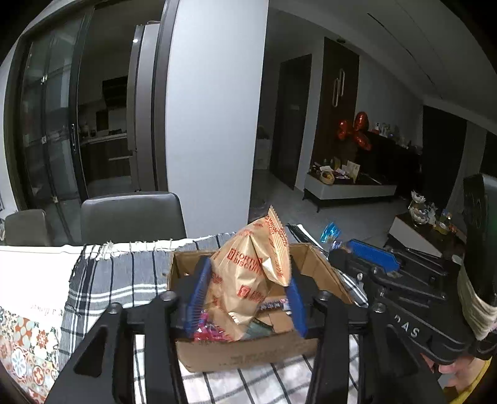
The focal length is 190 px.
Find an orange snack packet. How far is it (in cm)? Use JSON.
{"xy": [254, 258], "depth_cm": 10.5}
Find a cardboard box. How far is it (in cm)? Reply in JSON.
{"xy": [199, 356], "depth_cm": 17.0}
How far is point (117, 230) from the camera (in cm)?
49.2
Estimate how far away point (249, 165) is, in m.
1.317
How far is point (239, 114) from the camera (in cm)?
111.0
